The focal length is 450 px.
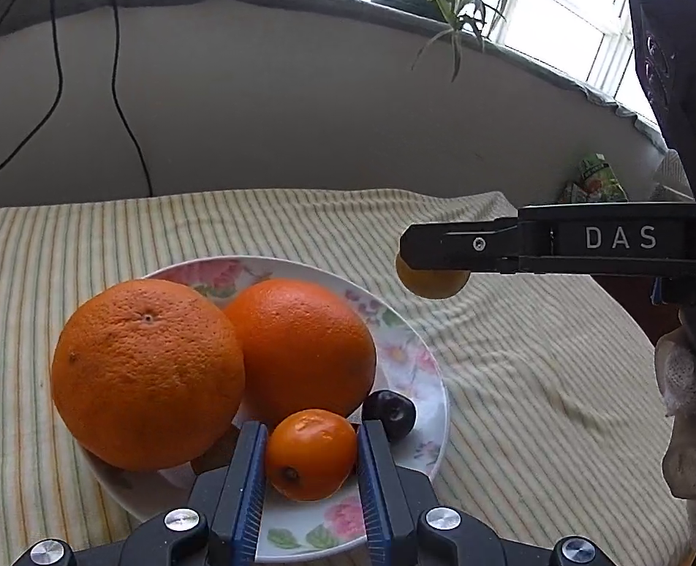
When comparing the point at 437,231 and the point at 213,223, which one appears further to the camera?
the point at 213,223

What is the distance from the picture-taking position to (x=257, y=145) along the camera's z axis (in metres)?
0.521

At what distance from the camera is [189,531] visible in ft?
0.227

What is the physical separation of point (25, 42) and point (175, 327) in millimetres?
402

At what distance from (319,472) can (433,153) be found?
61.3cm

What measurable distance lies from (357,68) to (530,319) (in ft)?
1.191

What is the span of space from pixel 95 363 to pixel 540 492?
0.228m

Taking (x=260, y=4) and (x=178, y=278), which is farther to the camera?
(x=260, y=4)

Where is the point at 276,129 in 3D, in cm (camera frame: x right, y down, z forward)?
(-8.3, -18.7, 51.8)

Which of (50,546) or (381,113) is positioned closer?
(50,546)

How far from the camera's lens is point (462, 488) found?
0.208m

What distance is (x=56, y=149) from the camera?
396mm

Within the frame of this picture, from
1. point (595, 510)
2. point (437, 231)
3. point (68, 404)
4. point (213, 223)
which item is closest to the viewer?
point (68, 404)

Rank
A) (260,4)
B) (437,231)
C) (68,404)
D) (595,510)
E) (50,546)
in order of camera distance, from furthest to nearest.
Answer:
(260,4), (595,510), (437,231), (68,404), (50,546)

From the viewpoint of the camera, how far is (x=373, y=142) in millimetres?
594

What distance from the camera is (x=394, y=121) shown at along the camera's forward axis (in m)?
0.587

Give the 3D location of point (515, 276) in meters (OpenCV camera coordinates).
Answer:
(0.160, -0.008, 0.410)

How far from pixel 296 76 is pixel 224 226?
247 millimetres

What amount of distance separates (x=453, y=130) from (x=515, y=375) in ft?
1.504

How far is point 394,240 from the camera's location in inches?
15.35

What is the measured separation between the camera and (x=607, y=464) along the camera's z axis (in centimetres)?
24.4

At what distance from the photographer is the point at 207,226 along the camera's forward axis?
1.109 feet

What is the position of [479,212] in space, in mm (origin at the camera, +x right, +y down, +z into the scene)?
(145, -78, 477)
